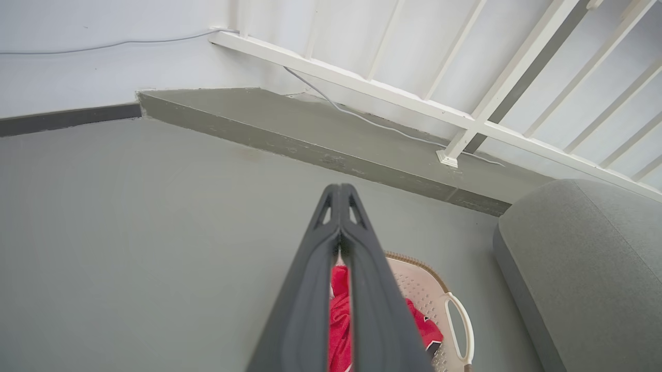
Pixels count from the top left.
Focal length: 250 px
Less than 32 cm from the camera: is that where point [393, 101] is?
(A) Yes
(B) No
B
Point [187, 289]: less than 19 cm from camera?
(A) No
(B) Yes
A
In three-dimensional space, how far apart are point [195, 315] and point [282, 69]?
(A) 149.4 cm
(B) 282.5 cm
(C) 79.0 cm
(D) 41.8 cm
C
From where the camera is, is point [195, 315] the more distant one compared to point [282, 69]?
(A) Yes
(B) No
B
